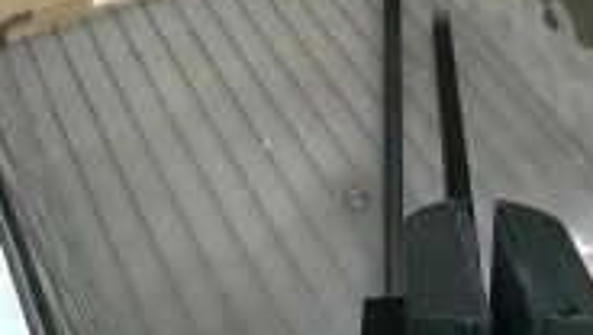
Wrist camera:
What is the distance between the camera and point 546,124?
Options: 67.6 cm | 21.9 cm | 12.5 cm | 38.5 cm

21.9 cm

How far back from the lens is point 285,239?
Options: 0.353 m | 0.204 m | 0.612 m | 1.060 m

0.204 m

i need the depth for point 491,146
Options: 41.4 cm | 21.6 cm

21.6 cm

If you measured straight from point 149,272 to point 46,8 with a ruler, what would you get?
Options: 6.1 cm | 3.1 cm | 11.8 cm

11.8 cm

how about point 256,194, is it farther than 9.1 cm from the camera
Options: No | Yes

Yes

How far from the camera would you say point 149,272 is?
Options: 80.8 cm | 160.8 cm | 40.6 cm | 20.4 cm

20.4 cm

